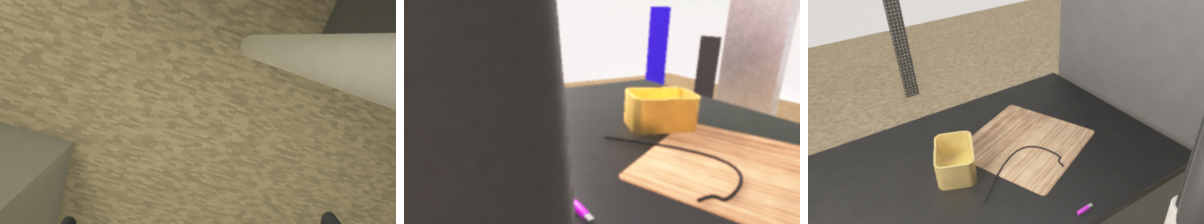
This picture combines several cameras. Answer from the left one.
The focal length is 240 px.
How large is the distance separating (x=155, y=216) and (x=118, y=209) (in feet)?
0.628

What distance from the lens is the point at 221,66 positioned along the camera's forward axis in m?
1.017

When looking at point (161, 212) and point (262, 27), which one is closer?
point (262, 27)

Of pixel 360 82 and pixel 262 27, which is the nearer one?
pixel 360 82

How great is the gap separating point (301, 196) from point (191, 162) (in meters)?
0.602

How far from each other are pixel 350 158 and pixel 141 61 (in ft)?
3.580

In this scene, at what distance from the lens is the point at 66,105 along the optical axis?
104.3cm

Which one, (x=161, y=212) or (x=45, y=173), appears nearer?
(x=45, y=173)

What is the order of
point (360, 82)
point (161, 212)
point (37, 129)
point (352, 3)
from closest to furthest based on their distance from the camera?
point (360, 82)
point (352, 3)
point (37, 129)
point (161, 212)

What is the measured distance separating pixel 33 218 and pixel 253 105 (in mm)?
984

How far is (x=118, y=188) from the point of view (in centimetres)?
117.7

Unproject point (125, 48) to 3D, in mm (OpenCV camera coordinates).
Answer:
(-295, -259, 980)

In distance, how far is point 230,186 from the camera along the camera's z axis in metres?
1.200

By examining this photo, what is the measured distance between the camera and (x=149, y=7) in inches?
36.89

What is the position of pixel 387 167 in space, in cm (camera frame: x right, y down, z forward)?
(95.1, 27.7, 120.1)

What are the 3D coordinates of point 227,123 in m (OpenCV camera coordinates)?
(0.136, 0.054, 1.097)

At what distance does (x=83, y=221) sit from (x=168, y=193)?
1.530 ft

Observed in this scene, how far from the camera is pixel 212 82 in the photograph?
3.401 feet

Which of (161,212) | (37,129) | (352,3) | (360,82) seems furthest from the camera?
(161,212)

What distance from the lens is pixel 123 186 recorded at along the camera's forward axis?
117.5 cm

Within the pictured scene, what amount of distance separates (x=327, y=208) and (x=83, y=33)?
1438mm

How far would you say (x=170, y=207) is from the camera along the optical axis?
4.010 feet

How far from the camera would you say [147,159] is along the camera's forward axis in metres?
1.136
